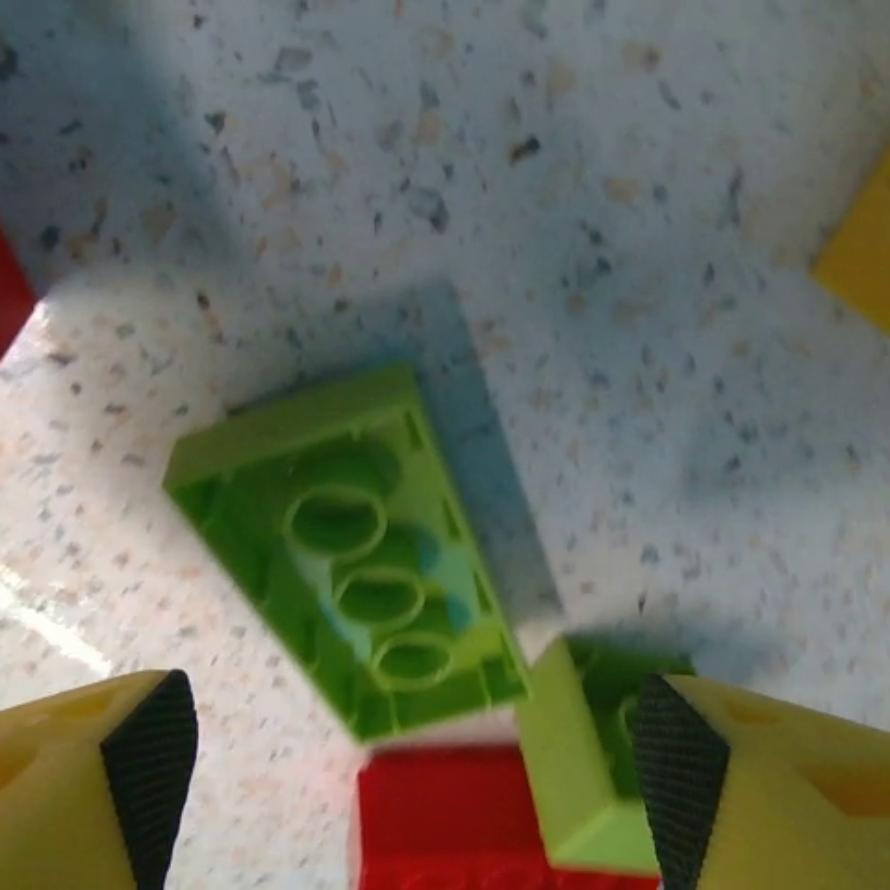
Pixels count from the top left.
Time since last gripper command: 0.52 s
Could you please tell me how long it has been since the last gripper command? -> 0.52 seconds.
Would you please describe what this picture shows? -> A gripper with two yellow fingers is positioned over green, red and yellow toy bricks, with a green one lying upside down near the middle.
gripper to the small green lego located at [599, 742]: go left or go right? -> right
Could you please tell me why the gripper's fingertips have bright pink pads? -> The pads are actually black.
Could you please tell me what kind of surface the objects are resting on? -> They are resting on a pale, speckled surface with small grey and tan flecks.
